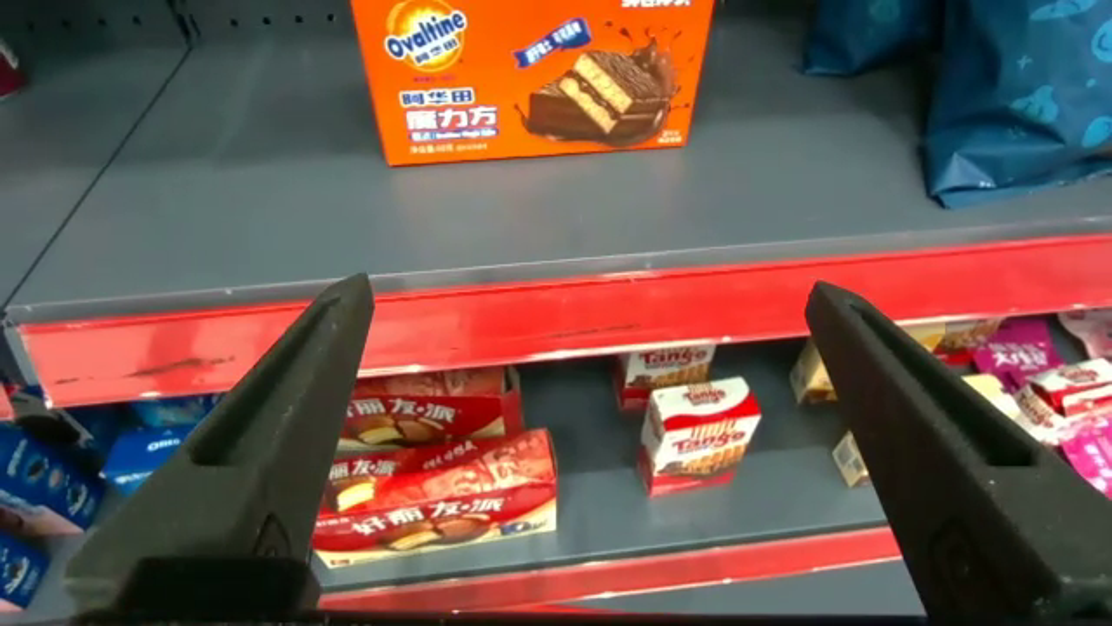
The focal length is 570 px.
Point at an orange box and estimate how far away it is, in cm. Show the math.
Pixel: (529, 79)
Edge pixels: (369, 83), (697, 83)
Size in the image = 697 - 369 = 328 px
True size ~ 17.4 cm
Distance from the camera = focal length * true size / size in the image = 570 * 17.4 / 328 = 30.2 cm
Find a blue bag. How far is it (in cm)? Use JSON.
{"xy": [1008, 87], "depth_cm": 27.9}
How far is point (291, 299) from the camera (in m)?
0.267
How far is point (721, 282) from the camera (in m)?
0.278
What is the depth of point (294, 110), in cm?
37.2
